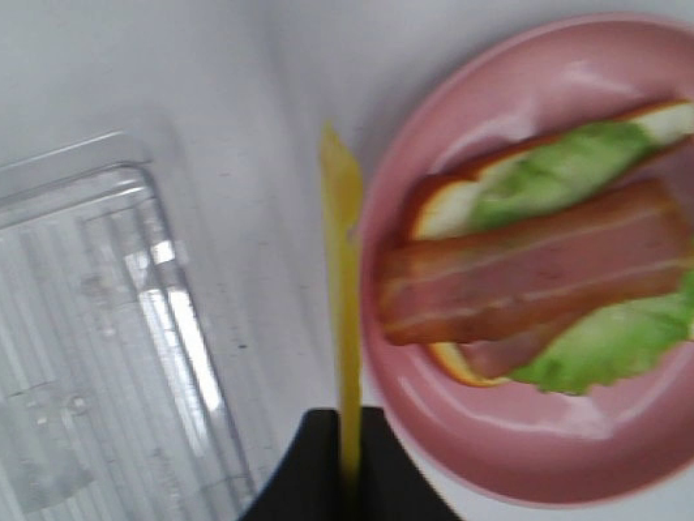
What's the minimum gripper opening that fits around the bacon near (x=618, y=247)?
4.3cm
Next: overall length of the bacon near (x=618, y=247).
That's around 13.2cm.
please estimate depth for the bacon near (x=618, y=247)
Looks like 26.4cm.
